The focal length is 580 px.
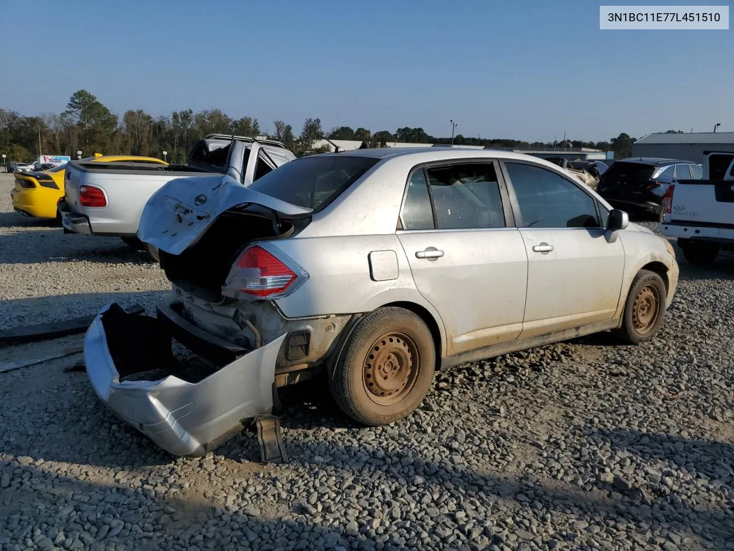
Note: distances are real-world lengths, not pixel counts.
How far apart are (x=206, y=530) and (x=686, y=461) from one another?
8.90ft

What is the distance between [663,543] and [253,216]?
108 inches

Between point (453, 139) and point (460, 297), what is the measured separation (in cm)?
958

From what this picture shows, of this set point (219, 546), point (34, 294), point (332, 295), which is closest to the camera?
point (219, 546)

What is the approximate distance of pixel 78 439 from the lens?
3537mm

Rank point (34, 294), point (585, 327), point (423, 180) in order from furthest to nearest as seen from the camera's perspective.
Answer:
point (34, 294) → point (585, 327) → point (423, 180)

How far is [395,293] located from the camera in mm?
3561

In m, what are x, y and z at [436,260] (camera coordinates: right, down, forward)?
(0.45, -0.09, 3.75)

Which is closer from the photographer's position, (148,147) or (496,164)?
(496,164)

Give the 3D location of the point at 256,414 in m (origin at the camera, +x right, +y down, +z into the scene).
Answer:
(-0.62, 0.78, 3.27)

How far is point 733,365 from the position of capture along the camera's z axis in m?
4.98

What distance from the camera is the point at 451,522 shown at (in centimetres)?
280

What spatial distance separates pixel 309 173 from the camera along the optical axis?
14.0ft

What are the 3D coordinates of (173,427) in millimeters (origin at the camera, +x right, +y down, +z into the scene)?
(-1000, 786, 3008)

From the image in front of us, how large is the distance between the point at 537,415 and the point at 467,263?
1157 millimetres

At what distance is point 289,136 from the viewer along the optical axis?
38.2 meters

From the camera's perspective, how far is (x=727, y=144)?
47312 mm

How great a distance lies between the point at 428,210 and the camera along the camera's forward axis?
153 inches

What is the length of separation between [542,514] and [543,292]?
1883mm

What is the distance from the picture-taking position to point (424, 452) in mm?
3439

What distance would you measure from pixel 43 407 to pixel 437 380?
2812 mm

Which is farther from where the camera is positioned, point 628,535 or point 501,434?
point 501,434

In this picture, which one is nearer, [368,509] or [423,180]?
[368,509]
